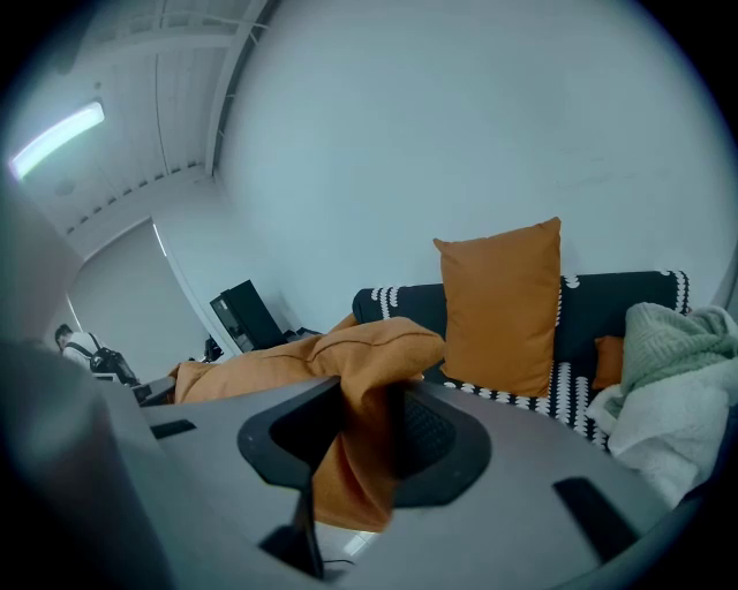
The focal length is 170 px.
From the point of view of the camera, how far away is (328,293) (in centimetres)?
142.3

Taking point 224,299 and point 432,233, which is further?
point 224,299

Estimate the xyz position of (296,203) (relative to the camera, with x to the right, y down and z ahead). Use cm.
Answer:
(-50.4, -62.1, 108.3)

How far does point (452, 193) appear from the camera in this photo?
537 mm

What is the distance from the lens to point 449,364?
0.599 metres

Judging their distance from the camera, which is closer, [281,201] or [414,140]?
[414,140]

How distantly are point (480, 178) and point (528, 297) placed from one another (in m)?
0.404

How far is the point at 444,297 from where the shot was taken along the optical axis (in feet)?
2.288

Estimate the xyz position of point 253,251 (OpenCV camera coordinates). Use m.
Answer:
(-1.640, -0.580, 2.163)

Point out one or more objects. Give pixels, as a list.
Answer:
- cloth (352, 461)

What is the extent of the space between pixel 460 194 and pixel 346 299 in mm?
1000

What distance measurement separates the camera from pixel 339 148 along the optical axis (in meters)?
0.686

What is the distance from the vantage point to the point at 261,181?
3.940 feet

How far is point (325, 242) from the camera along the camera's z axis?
111.3cm

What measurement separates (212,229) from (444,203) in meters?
2.724

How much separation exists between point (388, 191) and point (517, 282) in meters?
0.595

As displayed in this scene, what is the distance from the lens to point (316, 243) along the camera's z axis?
1.176 m
